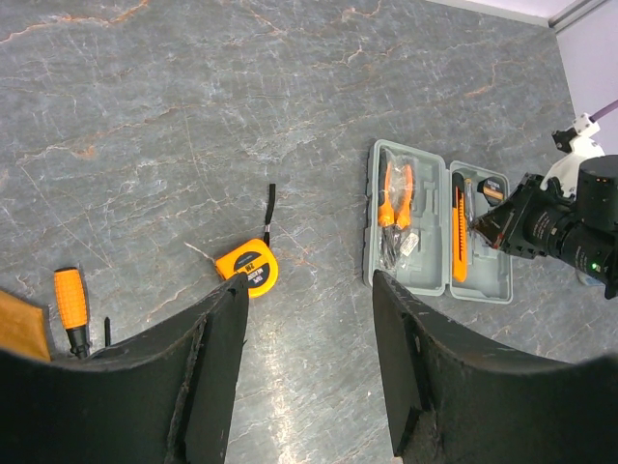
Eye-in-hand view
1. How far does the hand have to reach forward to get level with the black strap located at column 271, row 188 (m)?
0.26 m in the pointing direction.
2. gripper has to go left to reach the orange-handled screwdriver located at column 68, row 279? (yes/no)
yes
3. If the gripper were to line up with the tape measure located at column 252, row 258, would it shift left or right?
The answer is left.
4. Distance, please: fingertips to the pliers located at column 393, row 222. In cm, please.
Looks like 36 cm.
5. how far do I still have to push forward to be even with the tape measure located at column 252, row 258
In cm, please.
17 cm or so.
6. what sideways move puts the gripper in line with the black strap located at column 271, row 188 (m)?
From here, 0.05 m to the left.
